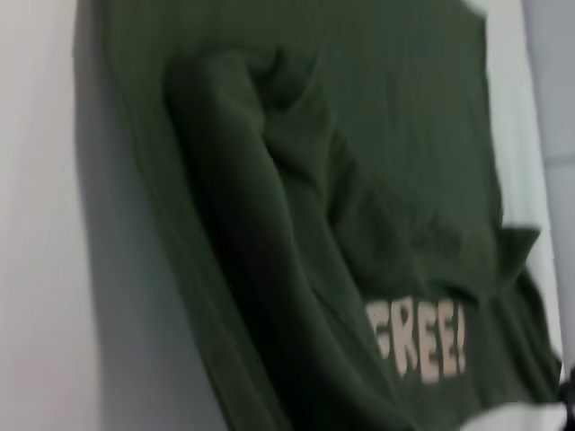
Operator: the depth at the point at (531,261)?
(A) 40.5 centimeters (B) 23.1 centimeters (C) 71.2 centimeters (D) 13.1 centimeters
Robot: (C)
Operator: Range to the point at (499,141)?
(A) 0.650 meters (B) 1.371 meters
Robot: (A)
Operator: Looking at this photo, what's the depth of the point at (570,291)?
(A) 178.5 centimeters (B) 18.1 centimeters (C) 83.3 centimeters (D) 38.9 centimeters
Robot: (C)
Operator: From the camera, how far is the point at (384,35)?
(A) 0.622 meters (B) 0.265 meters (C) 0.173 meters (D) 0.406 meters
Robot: (D)
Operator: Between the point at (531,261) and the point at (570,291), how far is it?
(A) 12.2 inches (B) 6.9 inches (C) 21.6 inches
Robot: (B)
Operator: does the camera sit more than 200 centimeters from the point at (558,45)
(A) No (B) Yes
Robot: (A)
